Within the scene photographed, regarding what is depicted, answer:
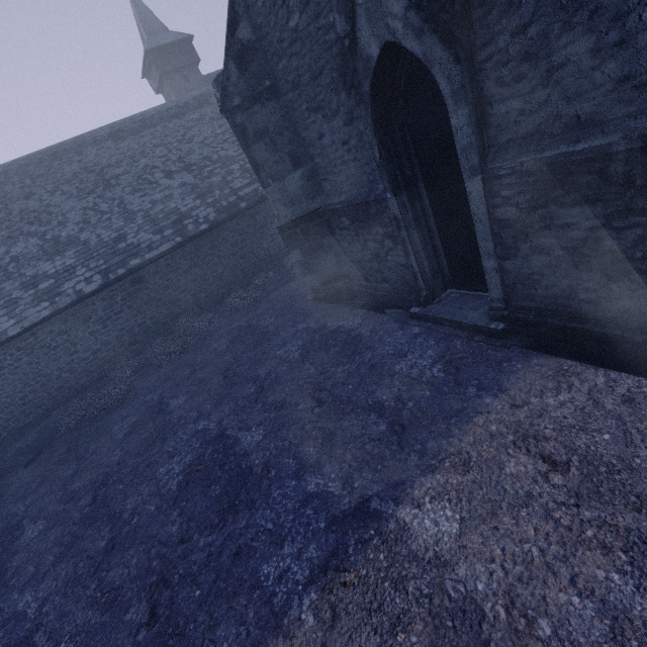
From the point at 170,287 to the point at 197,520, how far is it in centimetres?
1092

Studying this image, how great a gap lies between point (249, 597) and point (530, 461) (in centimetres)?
327

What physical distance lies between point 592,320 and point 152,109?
2152 centimetres

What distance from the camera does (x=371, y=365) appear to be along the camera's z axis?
19.1 feet

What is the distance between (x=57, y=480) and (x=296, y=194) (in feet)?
27.8

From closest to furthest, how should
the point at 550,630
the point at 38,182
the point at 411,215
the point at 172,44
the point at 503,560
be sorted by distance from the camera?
the point at 550,630
the point at 503,560
the point at 411,215
the point at 38,182
the point at 172,44

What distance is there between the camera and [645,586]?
2.31 m

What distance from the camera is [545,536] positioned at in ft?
9.14

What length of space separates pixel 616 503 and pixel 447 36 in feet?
16.0

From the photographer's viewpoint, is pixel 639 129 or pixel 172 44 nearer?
pixel 639 129

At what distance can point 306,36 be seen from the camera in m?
5.12

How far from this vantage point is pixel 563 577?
253 cm

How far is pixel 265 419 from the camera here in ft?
19.2

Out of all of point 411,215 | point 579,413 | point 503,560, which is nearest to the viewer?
point 503,560

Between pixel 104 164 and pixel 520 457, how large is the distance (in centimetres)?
1942

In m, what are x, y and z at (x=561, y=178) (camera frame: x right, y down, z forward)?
(2.48, -1.51, 3.38)

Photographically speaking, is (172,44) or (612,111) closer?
(612,111)

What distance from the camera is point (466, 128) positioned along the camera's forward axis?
385 cm

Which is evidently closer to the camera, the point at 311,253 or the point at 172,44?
the point at 311,253

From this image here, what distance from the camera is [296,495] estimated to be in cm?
422

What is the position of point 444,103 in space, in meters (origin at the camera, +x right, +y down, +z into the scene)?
(1.64, -2.99, 4.40)

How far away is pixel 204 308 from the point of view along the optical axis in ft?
47.2

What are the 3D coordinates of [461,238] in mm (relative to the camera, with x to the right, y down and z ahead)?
(2339, -1448, 5484)
